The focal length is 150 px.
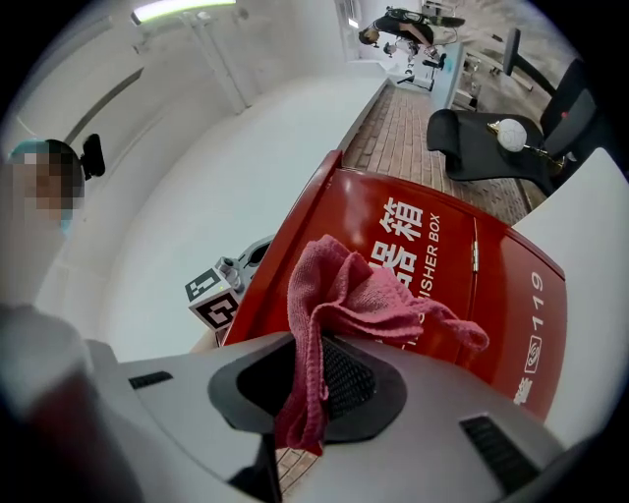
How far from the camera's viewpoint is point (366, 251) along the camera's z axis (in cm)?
13.5

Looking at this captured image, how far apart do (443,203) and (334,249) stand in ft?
0.527

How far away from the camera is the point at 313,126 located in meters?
0.726

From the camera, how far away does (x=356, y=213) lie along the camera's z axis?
0.495ft

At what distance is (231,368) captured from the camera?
0.053 m

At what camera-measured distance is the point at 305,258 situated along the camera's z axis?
108 mm

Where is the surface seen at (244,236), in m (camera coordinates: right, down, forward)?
(-0.244, -0.086, 0.513)

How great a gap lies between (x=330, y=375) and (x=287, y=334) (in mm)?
42

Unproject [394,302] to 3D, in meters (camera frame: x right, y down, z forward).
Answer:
(0.065, 0.033, 0.103)

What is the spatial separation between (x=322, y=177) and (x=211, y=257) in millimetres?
533

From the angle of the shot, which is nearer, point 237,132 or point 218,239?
point 218,239

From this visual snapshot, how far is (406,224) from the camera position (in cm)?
13.8

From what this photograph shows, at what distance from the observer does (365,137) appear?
815 millimetres

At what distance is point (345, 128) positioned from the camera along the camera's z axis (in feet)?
2.171

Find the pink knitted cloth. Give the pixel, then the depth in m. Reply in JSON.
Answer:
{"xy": [344, 290], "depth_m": 0.108}

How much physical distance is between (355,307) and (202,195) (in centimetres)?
94.5

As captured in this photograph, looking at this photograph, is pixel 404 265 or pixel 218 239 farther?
pixel 218 239

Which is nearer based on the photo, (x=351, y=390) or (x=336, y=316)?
(x=351, y=390)
